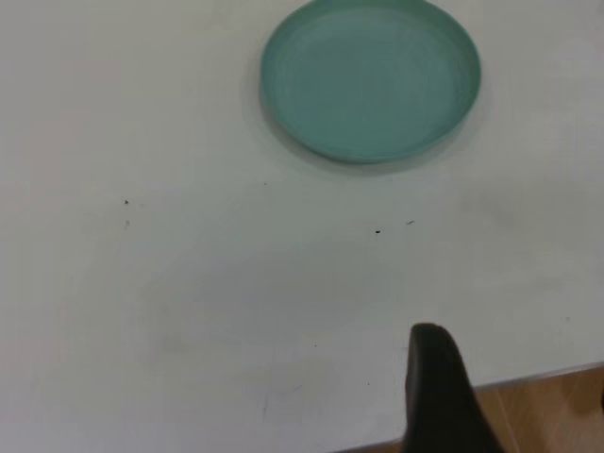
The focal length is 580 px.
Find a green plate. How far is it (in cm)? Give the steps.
Position in the image: (370, 80)
Opposite edges: (261, 81), (479, 81)
Apparent size = 479 − 261 = 218 px
Actual size ≈ 19.4 cm
Distance = focal length × actual size ÷ apparent size = 580 × 19.4 ÷ 218 = 51.6 cm
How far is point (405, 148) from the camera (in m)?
0.499
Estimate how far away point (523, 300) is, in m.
0.440
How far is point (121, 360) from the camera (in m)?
0.427
